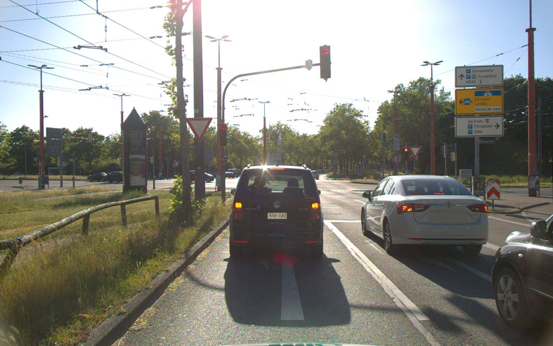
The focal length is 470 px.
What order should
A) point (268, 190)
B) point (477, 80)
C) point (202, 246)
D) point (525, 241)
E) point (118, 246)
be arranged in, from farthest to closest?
1. point (477, 80)
2. point (268, 190)
3. point (202, 246)
4. point (118, 246)
5. point (525, 241)

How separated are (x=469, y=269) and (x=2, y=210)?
16.9m

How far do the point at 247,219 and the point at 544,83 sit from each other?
6836 cm

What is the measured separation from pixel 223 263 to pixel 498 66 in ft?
63.2

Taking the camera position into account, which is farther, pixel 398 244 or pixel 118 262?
pixel 398 244

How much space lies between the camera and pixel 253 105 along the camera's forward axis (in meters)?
32.5

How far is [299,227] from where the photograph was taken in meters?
7.96

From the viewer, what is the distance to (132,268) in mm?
6044

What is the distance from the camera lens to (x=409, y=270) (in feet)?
24.2

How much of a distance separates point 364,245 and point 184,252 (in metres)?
3.76

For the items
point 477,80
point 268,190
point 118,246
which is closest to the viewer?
point 118,246

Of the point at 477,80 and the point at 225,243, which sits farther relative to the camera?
the point at 477,80

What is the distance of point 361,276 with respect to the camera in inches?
276

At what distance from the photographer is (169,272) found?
644 cm

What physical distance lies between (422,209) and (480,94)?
16.3m

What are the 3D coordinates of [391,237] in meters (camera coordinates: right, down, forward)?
(2.03, 1.17, 8.53)

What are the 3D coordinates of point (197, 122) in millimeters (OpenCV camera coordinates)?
(-2586, -1415, 14416)

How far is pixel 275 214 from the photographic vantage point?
7872 millimetres

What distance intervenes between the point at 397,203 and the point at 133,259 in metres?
4.72

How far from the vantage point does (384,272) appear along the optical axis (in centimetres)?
720

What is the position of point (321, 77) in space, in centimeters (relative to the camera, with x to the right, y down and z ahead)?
(147, -321, 1686)

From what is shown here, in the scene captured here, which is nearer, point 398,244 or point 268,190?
point 398,244

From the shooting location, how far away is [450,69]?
22.6 metres
